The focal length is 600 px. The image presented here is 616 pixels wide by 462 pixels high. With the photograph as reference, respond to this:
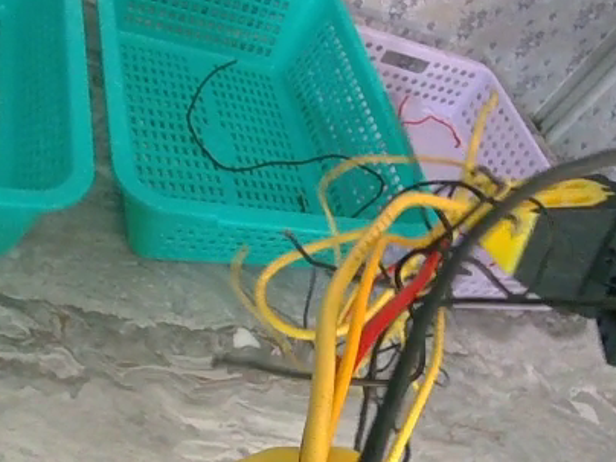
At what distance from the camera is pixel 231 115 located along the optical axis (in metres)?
0.616

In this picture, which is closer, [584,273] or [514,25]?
[584,273]

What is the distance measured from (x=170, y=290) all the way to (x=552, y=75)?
2.428ft

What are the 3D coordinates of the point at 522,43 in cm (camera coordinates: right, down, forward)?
(30.5, -26.6, 86.6)

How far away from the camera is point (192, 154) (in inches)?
21.82

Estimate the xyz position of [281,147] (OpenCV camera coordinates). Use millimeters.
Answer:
(-28, -86, 620)

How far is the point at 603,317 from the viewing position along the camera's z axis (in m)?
0.283

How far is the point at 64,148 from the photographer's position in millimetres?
373

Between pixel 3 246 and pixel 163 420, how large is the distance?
0.158m

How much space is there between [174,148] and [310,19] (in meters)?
0.229

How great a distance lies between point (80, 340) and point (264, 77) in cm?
39.1

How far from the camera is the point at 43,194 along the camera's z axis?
332 mm

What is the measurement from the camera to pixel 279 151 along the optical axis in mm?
614

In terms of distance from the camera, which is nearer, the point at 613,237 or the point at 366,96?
the point at 613,237

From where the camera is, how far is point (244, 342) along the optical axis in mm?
458

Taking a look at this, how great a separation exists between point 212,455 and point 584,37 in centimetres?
81.2

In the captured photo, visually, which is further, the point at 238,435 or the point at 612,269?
the point at 238,435

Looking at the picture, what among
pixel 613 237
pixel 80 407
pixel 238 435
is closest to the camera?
pixel 613 237

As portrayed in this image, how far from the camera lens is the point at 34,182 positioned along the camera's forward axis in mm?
407

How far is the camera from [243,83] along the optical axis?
2.164 feet

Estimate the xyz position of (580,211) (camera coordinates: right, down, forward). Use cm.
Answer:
(12.3, -0.9, 27.2)

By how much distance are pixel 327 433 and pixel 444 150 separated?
0.720 m

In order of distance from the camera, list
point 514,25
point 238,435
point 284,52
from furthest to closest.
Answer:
point 514,25, point 284,52, point 238,435
